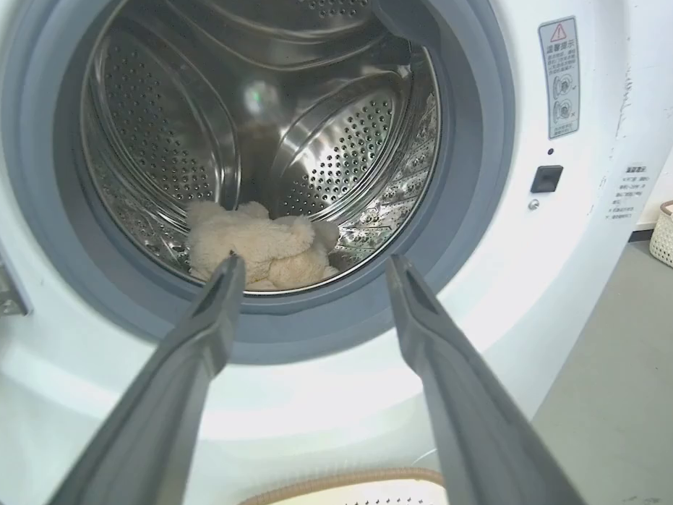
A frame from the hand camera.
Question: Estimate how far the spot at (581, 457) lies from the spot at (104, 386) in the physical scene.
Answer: 69.5 cm.

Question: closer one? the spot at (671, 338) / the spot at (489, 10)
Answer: The spot at (489, 10).

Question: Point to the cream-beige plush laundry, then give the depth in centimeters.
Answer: (262, 245), 43.8 cm

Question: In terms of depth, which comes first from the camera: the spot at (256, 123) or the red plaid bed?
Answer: No red plaid bed in this image.

